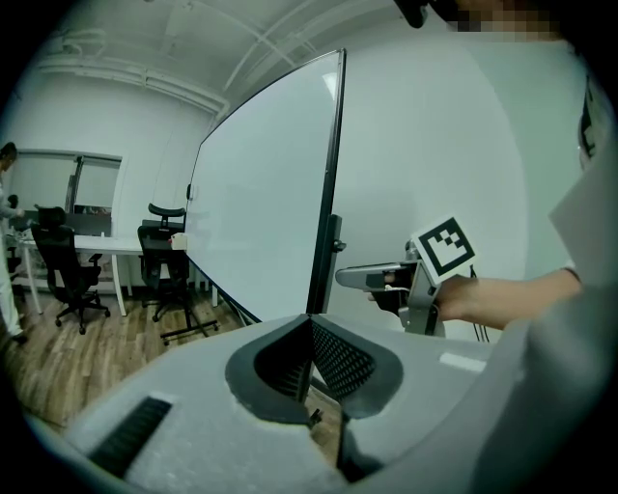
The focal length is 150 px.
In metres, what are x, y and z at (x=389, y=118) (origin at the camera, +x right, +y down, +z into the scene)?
(0.451, -0.724, 0.608)

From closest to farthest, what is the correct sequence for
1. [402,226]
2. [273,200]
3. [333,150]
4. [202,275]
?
1. [333,150]
2. [273,200]
3. [402,226]
4. [202,275]

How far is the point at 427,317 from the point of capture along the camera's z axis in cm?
14.7

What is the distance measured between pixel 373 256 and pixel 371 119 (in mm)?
811

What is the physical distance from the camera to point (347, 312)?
2.440 ft

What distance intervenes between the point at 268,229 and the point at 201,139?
2677mm

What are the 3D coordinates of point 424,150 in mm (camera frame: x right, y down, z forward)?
(553, -459, 525)

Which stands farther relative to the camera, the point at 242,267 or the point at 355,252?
the point at 355,252

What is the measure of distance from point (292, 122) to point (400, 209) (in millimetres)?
572

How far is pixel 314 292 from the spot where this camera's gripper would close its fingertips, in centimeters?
17.1

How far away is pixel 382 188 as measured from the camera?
0.653m

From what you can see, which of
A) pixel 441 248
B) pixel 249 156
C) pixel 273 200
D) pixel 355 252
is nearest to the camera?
pixel 441 248

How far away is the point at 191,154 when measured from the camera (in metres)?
1.650

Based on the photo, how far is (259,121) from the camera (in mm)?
421

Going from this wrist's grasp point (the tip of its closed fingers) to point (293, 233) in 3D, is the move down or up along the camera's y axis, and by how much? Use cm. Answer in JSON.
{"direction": "up", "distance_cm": 7.9}

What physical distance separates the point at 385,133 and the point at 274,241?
833mm

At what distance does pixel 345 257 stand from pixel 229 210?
1.929 feet

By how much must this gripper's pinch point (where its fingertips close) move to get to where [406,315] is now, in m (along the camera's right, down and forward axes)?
(0.121, 0.041, 0.055)

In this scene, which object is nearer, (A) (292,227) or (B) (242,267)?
(A) (292,227)

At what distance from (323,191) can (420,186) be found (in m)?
0.578

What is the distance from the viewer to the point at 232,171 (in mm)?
497

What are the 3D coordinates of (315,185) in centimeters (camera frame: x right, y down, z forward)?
(1.1, -12.3, 28.6)

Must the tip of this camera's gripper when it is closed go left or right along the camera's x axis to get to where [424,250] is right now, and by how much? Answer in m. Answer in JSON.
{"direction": "right", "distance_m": 0.124}

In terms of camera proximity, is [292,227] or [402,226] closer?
[292,227]

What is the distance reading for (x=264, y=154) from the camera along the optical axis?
387 mm

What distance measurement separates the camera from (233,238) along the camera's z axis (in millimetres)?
464

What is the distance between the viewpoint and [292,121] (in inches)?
13.00
